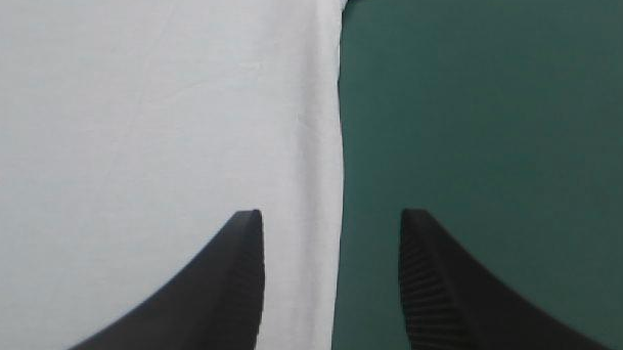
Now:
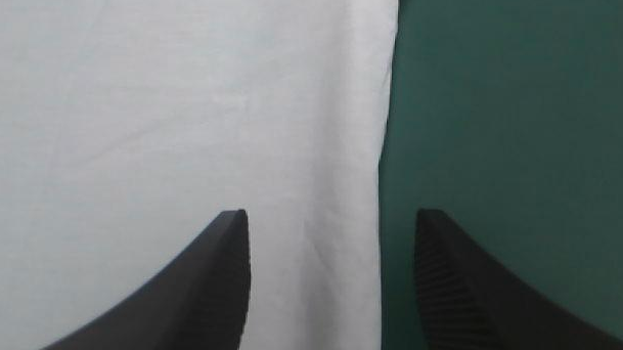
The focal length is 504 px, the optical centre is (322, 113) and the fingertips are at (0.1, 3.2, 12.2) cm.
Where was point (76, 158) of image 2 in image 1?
[154, 99]
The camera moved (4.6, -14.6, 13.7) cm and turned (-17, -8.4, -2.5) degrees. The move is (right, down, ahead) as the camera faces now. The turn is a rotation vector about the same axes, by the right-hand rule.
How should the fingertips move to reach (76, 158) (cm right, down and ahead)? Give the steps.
Match in image 1: (154, 99)
Lens distortion: small
Without the rotation = (154, 99) rotated by (17, 8.4, 2.5) degrees = (230, -59)
Shift in y = -59 - 158 = -217 px
Pixels from centre = -59 - 113 = -172 px
Depth = (focal length * move down - pixels from centre * move ahead) / shift = (504 * (-14.6) - (-172) * 13.7) / (-217) = (-7358.4 - (-2356.4)) / (-217) = -5002 / (-217) = 23.1 cm
Right of the camera = (x - centre x) * depth / focal length = (76 - 322) * 23.1 / 504 = -11.3 cm
Down from the camera = (y - centre y) * depth / focal length = (158 - 113) * 23.1 / 504 = 2.1 cm
Offset = (right, down, depth) - fingertips = (-11.3, 2.1, 23.1) - (0.1, 3.2, 12.2) = (-11.4, -1.1, 10.9) cm
Would the fingertips close on that exact spot? no
